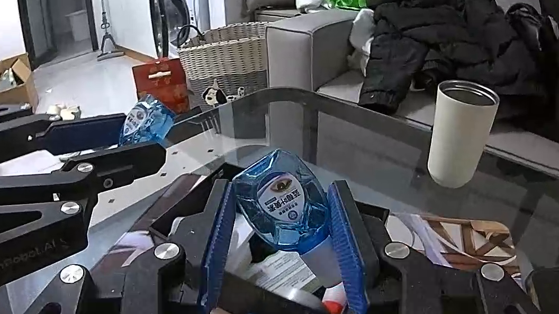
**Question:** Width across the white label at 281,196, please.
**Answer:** Best guess: 1.7 cm.

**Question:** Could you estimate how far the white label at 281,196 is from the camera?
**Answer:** That's 11.4 cm.

